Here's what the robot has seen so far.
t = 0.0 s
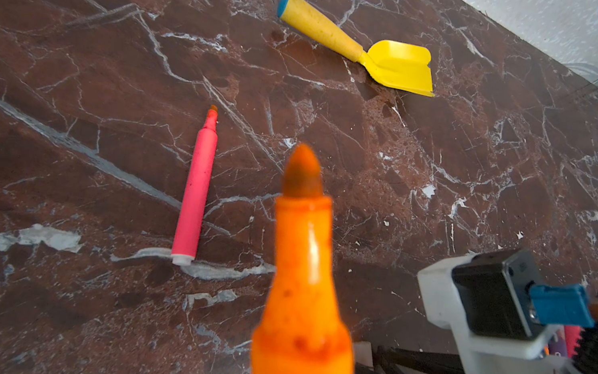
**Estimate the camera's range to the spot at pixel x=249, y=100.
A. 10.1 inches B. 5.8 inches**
A

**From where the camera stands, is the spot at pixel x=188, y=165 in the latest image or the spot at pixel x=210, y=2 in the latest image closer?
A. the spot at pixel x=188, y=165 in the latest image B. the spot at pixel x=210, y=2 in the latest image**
A

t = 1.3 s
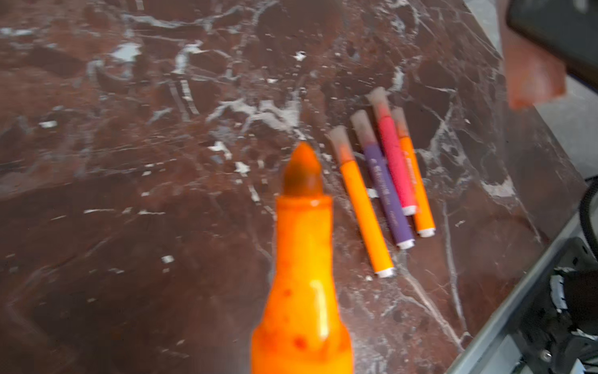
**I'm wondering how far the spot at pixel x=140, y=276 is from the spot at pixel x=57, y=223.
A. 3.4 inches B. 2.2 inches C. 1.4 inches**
B

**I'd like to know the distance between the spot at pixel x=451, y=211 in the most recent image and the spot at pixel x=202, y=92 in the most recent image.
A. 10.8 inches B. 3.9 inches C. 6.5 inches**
A

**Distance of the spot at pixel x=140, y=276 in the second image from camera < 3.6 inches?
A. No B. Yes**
A

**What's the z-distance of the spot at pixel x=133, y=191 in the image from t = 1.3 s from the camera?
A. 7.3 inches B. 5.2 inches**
A

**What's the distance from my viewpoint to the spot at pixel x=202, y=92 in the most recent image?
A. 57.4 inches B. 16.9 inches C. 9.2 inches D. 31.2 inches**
C

